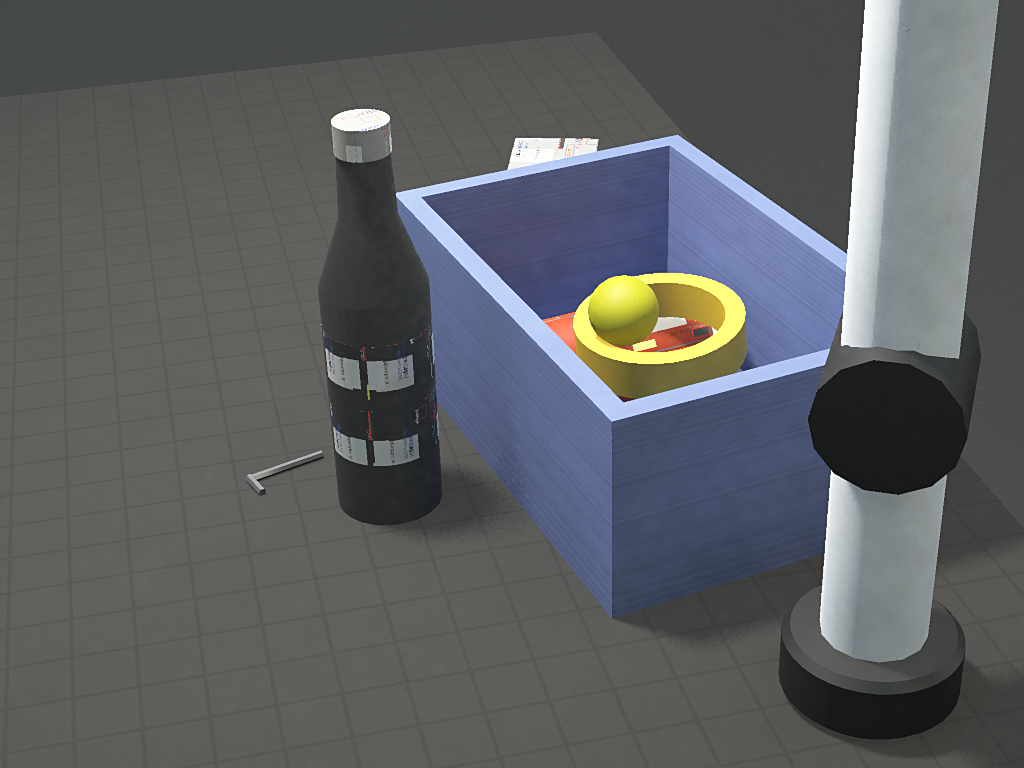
Q: Farther one, point (800, 409) or the hex key at (280, 469)?
A: The hex key at (280, 469)
Q: Farther one, point (849, 188) or the bottle at (377, 337)?
A: Point (849, 188)
Q: Farther one, point (918, 718) or the ball at (623, 310)?
A: The ball at (623, 310)
Q: Farther one, point (867, 262) or point (1005, 630)?
A: Point (1005, 630)
Q: Farther one, point (858, 195) or point (658, 548)?
A: Point (658, 548)
